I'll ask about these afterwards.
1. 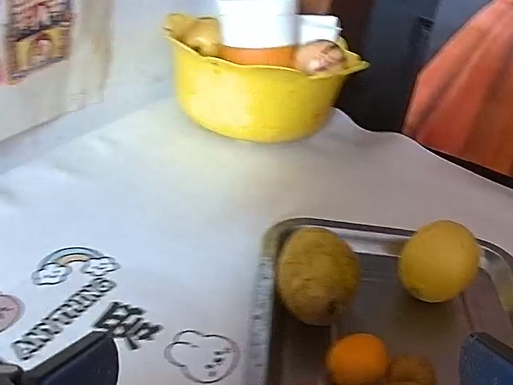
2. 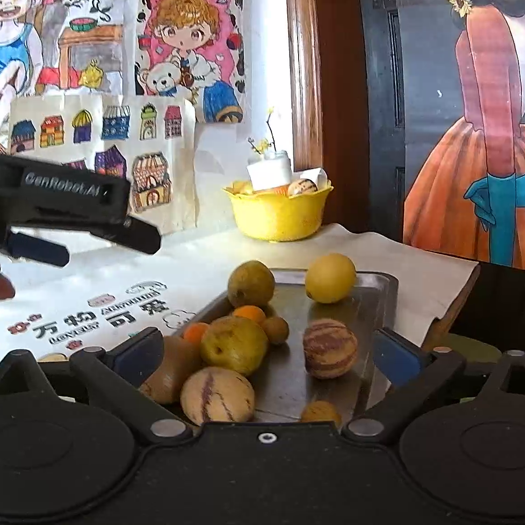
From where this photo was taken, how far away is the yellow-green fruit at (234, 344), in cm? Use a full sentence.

From the lens, the yellow-green fruit at (234, 344) is about 24.5 cm away.

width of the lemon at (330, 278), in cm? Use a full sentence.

In reality, the lemon at (330, 278) is 5.8 cm wide.

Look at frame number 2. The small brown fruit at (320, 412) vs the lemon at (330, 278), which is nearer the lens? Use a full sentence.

Comparing how far the small brown fruit at (320, 412) and the lemon at (330, 278) are from the camera, the nearer is the small brown fruit.

